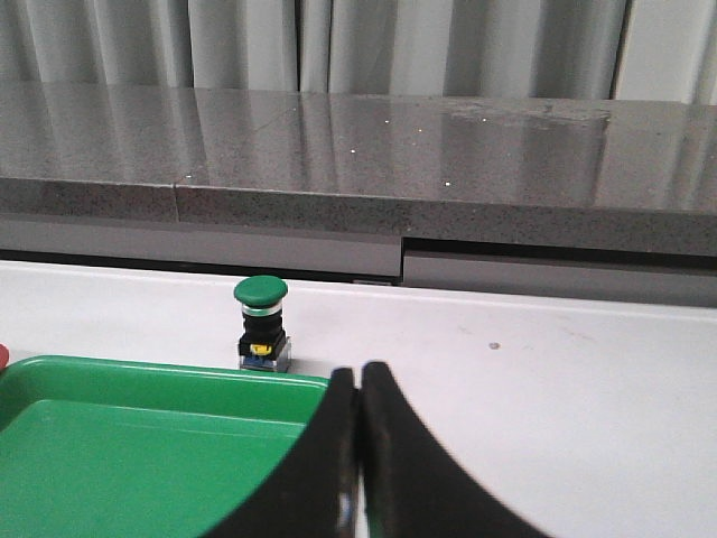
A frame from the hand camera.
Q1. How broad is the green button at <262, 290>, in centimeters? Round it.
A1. 4 cm.

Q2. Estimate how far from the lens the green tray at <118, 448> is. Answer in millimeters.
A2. 354 mm.

